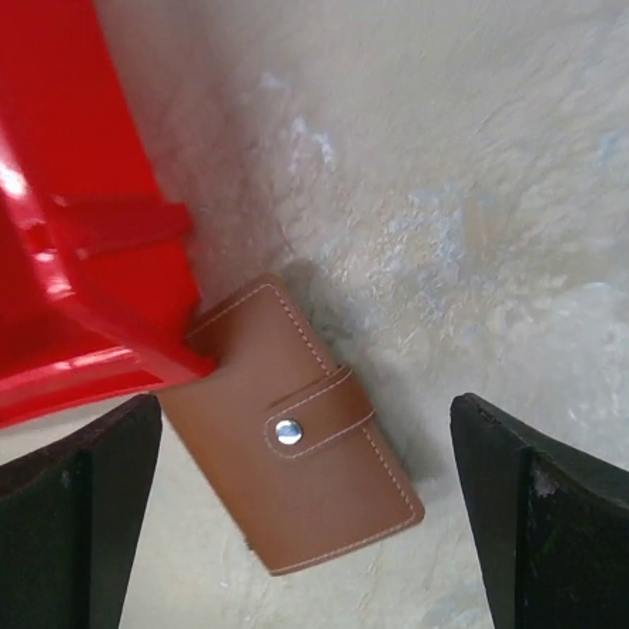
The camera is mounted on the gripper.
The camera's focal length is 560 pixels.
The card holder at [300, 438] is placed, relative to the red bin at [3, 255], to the right in this shot.
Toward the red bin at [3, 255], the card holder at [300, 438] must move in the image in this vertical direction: up.
